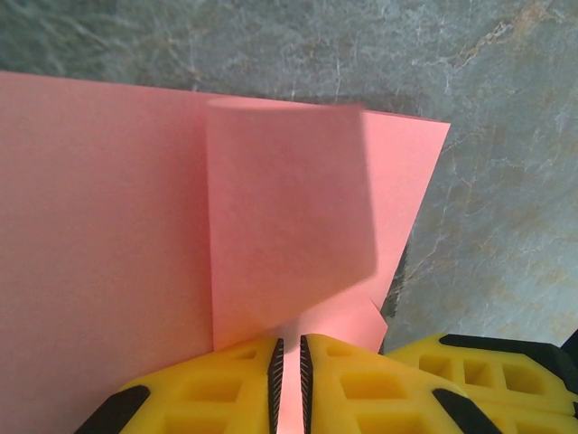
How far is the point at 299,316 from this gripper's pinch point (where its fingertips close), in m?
0.009

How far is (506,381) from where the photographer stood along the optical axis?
0.365 feet

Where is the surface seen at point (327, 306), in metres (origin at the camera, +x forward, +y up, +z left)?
(0.099, -0.025, -0.012)

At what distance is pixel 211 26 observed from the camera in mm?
54

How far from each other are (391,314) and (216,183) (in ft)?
0.288

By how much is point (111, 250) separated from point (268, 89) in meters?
0.038

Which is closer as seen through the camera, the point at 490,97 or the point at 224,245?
the point at 224,245

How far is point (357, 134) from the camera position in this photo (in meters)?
0.081

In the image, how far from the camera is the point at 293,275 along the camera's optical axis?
86mm

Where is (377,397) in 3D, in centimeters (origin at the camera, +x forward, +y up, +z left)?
(7.1, -3.6, -1.9)

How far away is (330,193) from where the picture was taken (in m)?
0.083

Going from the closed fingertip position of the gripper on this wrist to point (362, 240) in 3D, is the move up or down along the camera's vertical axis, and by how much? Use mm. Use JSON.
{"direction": "up", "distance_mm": 29}

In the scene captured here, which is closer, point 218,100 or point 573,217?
point 218,100

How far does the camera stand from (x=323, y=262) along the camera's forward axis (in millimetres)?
91

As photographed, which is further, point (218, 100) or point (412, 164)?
point (412, 164)

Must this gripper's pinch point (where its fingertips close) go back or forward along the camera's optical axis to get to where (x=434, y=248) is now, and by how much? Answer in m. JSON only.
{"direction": "forward", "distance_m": 0.032}

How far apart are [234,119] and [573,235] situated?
0.910 feet

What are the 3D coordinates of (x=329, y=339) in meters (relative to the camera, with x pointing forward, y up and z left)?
(0.084, -0.029, -0.011)

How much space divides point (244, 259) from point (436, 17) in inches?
2.79

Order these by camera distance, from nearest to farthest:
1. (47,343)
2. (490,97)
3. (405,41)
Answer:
(47,343) → (405,41) → (490,97)

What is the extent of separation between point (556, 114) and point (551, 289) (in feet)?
0.594

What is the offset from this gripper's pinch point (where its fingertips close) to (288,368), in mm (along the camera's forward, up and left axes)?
(9, -9, 0)

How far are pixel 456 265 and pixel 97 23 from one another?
142 millimetres

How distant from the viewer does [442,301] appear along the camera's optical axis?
0.486 feet

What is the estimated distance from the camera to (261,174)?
71mm

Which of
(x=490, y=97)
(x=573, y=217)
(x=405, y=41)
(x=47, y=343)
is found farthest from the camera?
(x=573, y=217)

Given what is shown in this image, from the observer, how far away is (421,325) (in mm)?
145
